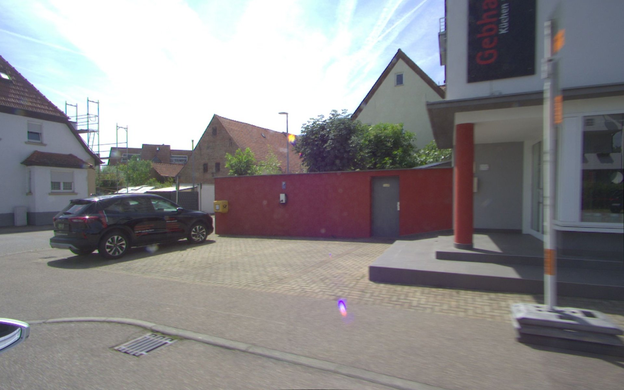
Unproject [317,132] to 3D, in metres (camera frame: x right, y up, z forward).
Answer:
(0.21, 2.90, 14.10)

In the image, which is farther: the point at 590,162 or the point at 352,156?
the point at 352,156

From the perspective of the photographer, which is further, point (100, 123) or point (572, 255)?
point (100, 123)

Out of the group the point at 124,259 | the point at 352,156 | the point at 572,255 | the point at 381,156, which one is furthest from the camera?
the point at 381,156

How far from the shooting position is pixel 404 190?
963 centimetres

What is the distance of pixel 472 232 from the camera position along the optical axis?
5978 millimetres

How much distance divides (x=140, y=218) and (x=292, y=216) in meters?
4.96

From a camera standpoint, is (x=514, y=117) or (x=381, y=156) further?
(x=381, y=156)

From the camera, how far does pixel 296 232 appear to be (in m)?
11.7

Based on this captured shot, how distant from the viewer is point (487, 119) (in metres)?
5.80

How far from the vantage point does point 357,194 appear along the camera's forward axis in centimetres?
1045

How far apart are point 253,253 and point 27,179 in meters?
17.9

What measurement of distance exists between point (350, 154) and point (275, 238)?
4.92 m

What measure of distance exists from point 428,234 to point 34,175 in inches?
836

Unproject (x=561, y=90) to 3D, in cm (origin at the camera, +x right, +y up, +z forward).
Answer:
(238, 101, 304)

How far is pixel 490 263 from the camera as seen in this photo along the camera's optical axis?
5532 millimetres

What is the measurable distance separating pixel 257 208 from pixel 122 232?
16.5ft

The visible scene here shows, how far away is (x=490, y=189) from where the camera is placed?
840cm

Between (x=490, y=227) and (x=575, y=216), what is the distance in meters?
3.28

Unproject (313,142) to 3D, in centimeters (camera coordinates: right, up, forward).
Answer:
(4, 242, 1384)

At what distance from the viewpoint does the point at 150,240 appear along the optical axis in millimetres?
9141

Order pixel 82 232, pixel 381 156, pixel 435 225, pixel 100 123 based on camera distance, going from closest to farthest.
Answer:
pixel 82 232 → pixel 435 225 → pixel 381 156 → pixel 100 123

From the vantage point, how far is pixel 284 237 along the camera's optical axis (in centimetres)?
1147
